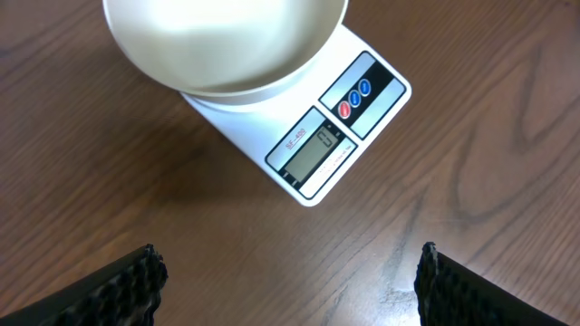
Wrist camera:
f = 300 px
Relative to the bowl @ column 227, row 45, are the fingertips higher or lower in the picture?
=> lower
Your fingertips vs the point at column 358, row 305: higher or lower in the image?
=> higher
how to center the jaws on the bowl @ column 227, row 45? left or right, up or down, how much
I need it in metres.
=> 0.057 left; 0.052 up
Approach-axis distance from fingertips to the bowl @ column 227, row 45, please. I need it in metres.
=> 0.204
